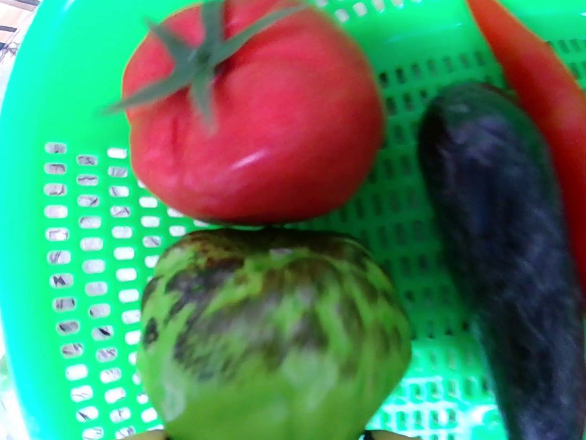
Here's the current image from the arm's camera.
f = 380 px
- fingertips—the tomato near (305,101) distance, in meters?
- The gap is 0.081m.
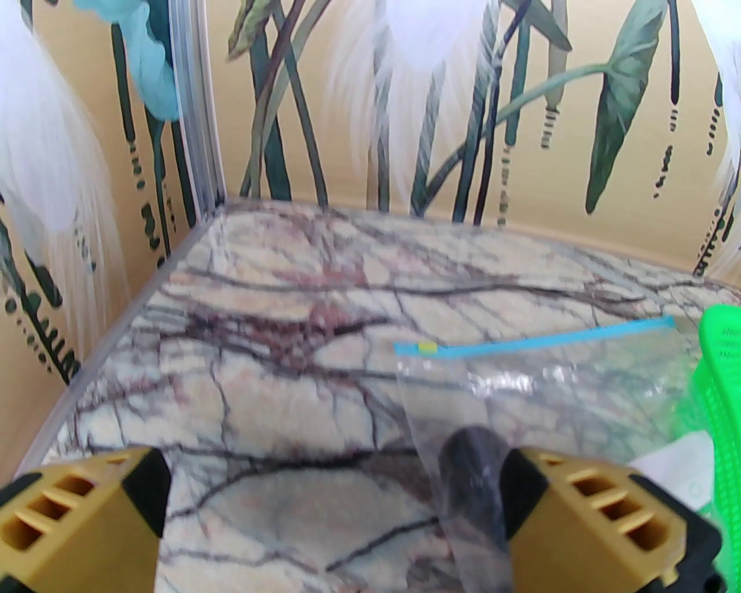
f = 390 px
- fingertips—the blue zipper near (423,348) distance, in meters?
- The gap is 0.221m.
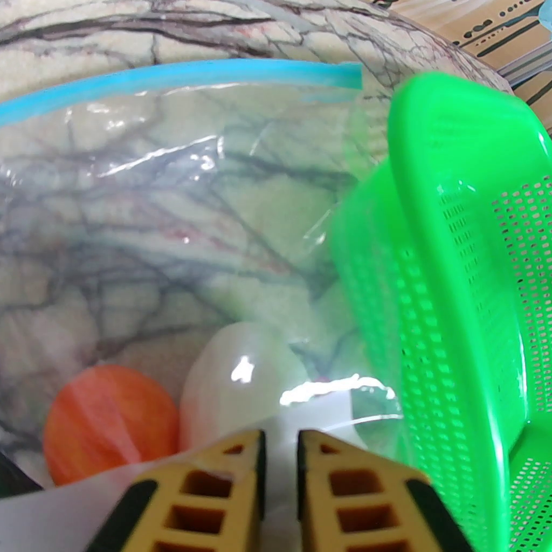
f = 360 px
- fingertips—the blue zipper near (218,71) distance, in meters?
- The gap is 0.194m.
